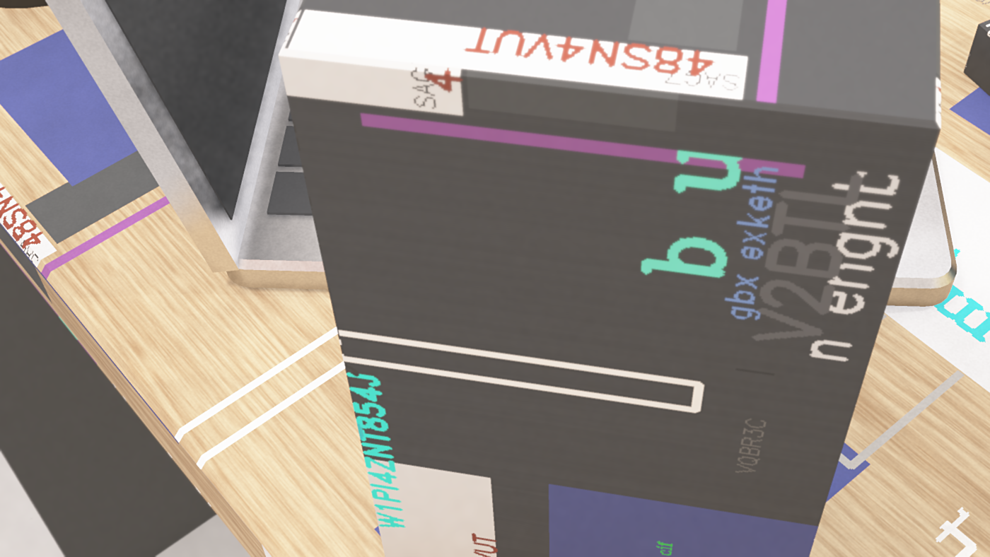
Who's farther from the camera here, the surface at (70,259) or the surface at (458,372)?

the surface at (70,259)

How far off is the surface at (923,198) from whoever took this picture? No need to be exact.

approximately 383 millimeters

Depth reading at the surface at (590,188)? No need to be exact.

approximately 213 millimeters

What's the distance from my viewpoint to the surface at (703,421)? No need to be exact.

approximately 257 millimeters

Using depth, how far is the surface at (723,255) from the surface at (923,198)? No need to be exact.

approximately 185 millimeters

